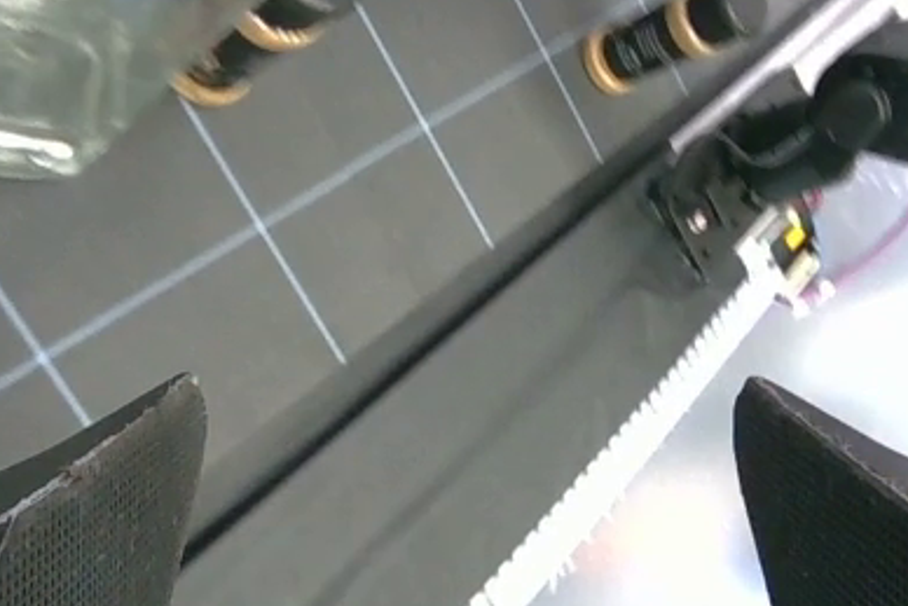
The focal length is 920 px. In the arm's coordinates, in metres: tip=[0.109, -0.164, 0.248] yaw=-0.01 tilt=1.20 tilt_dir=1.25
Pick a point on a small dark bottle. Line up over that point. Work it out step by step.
Small dark bottle: at (714, 12)
Spot straight below the gripper: (64, 434)
Gap right in the image ≈ 0.274 m
Gap up in the image ≈ 0.219 m
Image right, in the arm's axes = (cos(yaw), sin(yaw)) = (cos(-0.01), sin(-0.01)) = (1.000, -0.010)
Image up, in the arm's axes = (-sin(yaw), cos(yaw)) = (0.010, 1.000)
Move = gap right * image right + gap up * image up = 0.274 * (1.000, -0.010) + 0.219 * (0.010, 1.000) = (0.276, 0.216) m
Target = tip + move = (0.109, -0.164) + (0.276, 0.216) = (0.385, 0.052) m
Distance to move = sqrt(0.276^2 + 0.216^2) = 0.350 m
Lined up before moving (within 0.02 m)? 0.350 >= 0.02, so no
